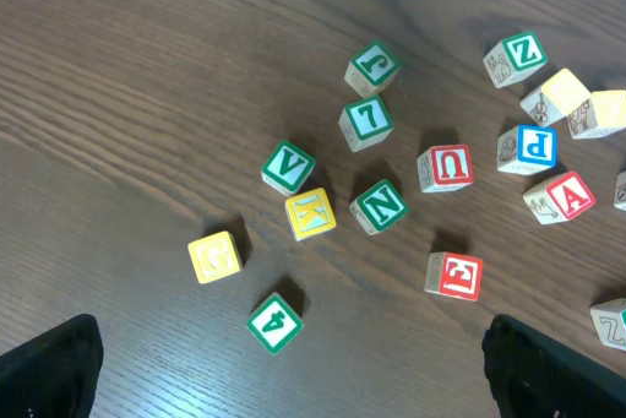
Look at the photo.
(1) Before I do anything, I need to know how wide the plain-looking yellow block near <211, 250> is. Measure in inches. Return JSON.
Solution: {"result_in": 1.2}
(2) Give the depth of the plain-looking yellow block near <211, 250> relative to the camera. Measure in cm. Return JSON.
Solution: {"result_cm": 28.2}
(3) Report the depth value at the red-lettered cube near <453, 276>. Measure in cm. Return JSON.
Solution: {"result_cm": 28.3}
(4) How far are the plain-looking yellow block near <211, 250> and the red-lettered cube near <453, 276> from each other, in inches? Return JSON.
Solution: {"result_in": 6.8}
